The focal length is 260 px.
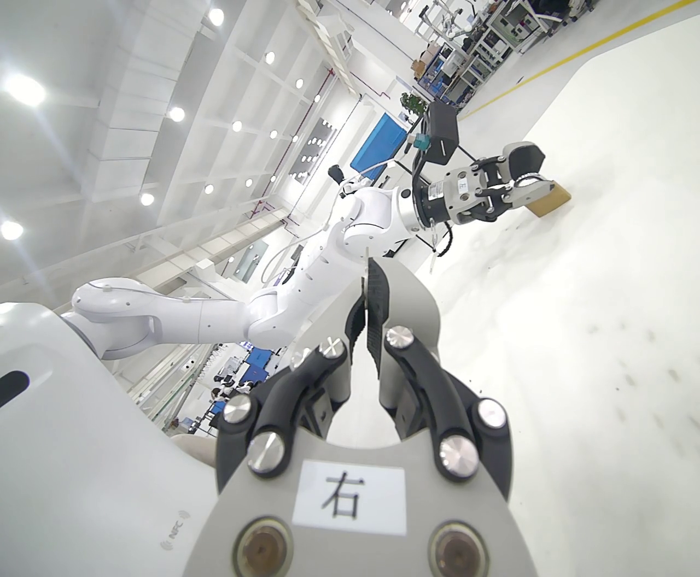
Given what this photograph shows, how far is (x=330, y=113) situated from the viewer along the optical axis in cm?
595.9

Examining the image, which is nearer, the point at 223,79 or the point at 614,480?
the point at 614,480

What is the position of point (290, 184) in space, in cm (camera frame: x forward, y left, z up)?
(623.6, 155.2, 211.7)

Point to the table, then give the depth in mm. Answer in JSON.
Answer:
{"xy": [573, 328], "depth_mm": 215}

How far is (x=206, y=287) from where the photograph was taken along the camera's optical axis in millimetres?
5040

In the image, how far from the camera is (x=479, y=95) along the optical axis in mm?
5187

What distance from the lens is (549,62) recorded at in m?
2.843

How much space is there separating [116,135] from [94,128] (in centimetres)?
25.6

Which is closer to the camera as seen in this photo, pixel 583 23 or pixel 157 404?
pixel 583 23

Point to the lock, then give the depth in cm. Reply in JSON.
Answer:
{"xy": [551, 201], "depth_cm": 32.0}

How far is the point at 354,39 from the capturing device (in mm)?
4830

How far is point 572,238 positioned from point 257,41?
5176mm

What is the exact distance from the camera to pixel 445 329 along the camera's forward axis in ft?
1.298

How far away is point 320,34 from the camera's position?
4.472 meters

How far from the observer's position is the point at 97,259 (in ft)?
11.202

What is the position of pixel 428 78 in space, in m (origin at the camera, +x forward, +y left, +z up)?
(5.043, -1.449, 3.822)

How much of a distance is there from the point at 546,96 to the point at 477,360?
325.2 cm

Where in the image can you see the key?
(367, 283)

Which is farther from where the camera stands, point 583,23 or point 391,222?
point 583,23

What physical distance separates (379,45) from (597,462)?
6.501 metres
